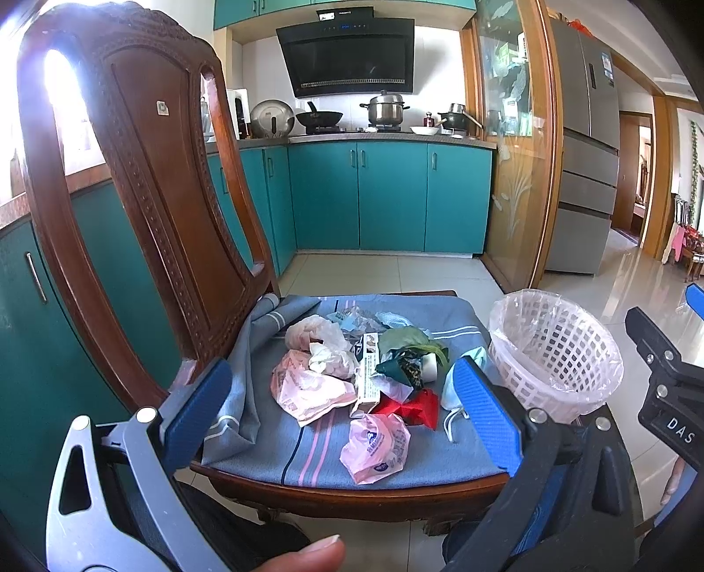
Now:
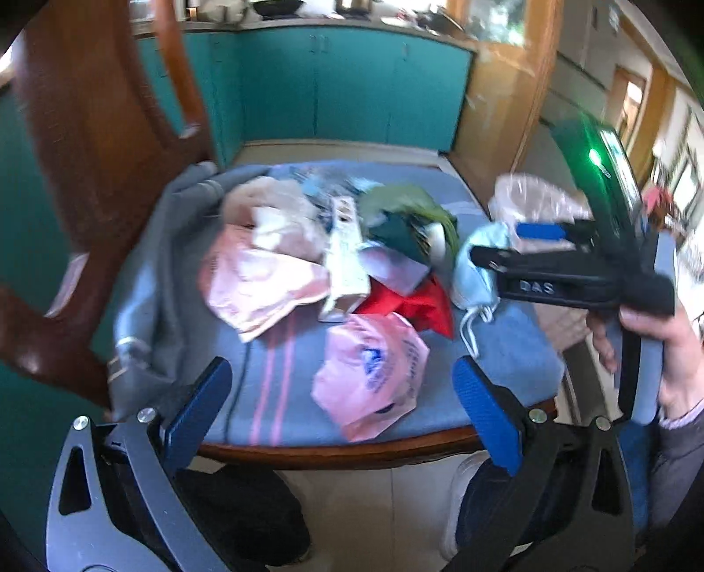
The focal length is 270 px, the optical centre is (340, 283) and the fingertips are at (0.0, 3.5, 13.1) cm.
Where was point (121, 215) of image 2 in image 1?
[218, 337]
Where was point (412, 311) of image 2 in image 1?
[406, 412]
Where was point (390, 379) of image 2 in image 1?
[380, 448]
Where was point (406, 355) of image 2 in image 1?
[394, 437]
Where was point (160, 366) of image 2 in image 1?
[245, 434]
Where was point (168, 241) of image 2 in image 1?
[249, 357]
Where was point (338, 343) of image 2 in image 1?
[354, 429]
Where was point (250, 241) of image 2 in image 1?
[306, 364]
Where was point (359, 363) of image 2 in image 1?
[366, 440]
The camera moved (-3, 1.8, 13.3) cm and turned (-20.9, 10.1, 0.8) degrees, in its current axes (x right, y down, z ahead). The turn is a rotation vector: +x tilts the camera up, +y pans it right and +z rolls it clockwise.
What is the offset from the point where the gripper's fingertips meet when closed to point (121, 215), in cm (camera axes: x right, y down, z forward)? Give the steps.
In image 1: (218, 337)
Lens distortion: too large to triangulate
Depth by eye ≈ 17.5 cm
Right of the camera ≈ -19.4 cm
Down from the camera ≈ -6.0 cm
From the fingertips = (right, down, depth) − fingertips = (-19.4, -6.0, 17.5) − (0.0, 3.5, 13.1) = (-19.4, -9.5, 4.4) cm
Between the fingers? no
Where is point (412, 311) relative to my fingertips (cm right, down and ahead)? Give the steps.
In image 1: (406, 412)
Lens distortion: too large to triangulate
Depth by eye ≈ 20.3 cm
Right of the camera = (x − centre x) × depth / focal length = (412 − 340) × 20.3 / 270 = 5.4 cm
Down from the camera = (y − centre y) × depth / focal length = (311 − 283) × 20.3 / 270 = 2.1 cm
From the fingertips = (right, down, depth) − fingertips = (5.4, 2.1, 20.3) − (0.0, 3.5, 13.1) = (5.4, -1.4, 7.2) cm
Between the fingers? no
